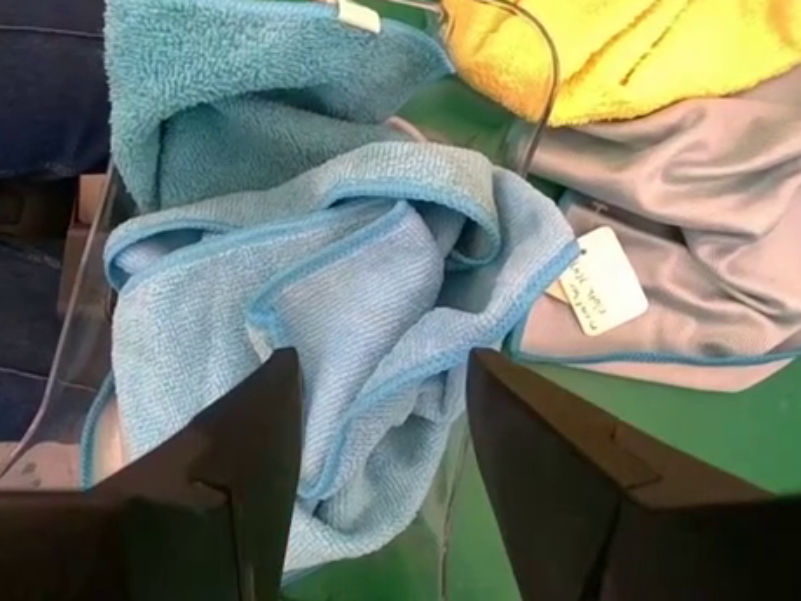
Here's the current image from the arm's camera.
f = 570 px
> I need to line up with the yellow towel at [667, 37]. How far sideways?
right 16 centimeters
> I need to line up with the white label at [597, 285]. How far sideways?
right 13 centimeters
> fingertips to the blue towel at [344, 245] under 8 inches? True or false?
true
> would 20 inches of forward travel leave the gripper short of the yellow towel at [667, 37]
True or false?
false
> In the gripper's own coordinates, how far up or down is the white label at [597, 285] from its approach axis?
down 5 centimeters
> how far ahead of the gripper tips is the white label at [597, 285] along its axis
~18 centimeters
